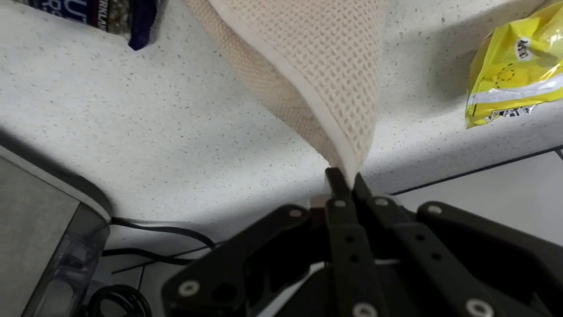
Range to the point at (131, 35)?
22.3cm
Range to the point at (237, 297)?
8.2cm
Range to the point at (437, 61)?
27.5cm
